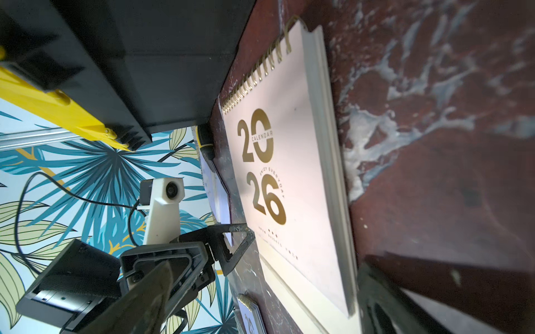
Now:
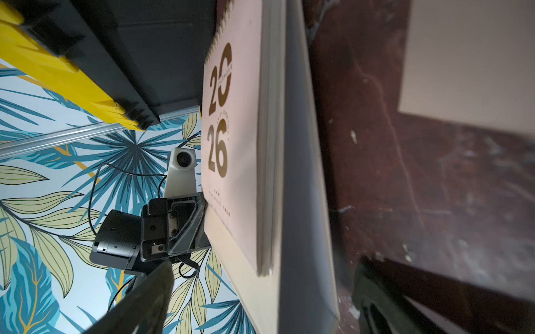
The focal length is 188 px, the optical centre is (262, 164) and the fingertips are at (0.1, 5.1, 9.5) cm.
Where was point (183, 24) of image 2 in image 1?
[201, 56]
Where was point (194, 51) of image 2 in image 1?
[208, 81]
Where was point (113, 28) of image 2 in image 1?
[119, 56]
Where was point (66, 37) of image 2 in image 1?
[60, 70]
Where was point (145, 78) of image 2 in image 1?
[144, 101]
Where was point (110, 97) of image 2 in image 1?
[102, 122]
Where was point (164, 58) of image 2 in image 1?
[172, 85]
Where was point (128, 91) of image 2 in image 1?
[124, 116]
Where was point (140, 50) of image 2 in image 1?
[145, 78]
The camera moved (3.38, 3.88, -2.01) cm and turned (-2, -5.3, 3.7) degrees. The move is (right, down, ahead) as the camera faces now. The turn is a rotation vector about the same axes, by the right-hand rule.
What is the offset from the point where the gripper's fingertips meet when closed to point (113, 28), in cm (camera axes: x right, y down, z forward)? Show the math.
Same point in image 1: (119, 56)
Lens distortion: small
Without the rotation = (119, 56) rotated by (2, 5.3, -3.7) degrees = (136, 63)
Parallax in y = 63 - 28 = 35 px
Pixels from centre = 63 - 164 = -101 px
Depth = (focal length * move down - pixels from centre * move ahead) / parallax = (188 * 3.88 - (-101) * (-2.01)) / 35 = (729.44 - 203.01) / 35 = 526.43 / 35 = 15.0 cm
Right of the camera ≈ -11.9 cm
Down from the camera ≈ -10.2 cm
From the fingertips = (right, down, depth) - fingertips = (-11.9, -10.2, 15.0) - (0.1, 5.1, 9.5) = (-12.0, -15.3, 5.5) cm
Between the fingers? no
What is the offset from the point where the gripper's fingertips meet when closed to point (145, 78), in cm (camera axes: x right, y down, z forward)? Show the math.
Same point in image 1: (144, 101)
Lens distortion: small
Without the rotation = (144, 101) rotated by (2, 5.3, -3.7) degrees = (162, 104)
Parallax in y = 104 - 78 = 26 px
Pixels from centre = 104 - 164 = -60 px
Depth = (focal length * move down - pixels from centre * move ahead) / parallax = (188 * 3.88 - (-60) * (-2.01)) / 26 = (729.44 - 120.6) / 26 = 608.84 / 26 = 23.4 cm
Right of the camera ≈ -14.6 cm
Down from the camera ≈ -10.0 cm
From the fingertips = (right, down, depth) - fingertips = (-14.6, -10.0, 23.4) - (0.1, 5.1, 9.5) = (-14.7, -15.1, 13.9) cm
Between the fingers? no
